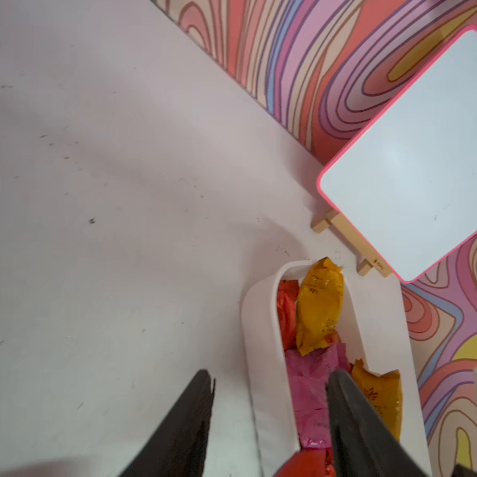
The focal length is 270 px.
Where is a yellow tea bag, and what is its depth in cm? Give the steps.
Pixel: (320, 299)
Opposite edges: (297, 304), (341, 309)
Size in the image = √((341 − 297)² + (309 − 304)²) = 44 px
Real size ≈ 5.1 cm
Distance from the camera = focal length × real size / size in the image = 270 × 5.1 / 44 = 31.3 cm
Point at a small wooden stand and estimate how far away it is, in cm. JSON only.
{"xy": [333, 217], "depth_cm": 42.4}
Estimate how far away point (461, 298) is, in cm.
66.6
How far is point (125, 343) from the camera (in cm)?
21.3
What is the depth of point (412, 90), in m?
0.36
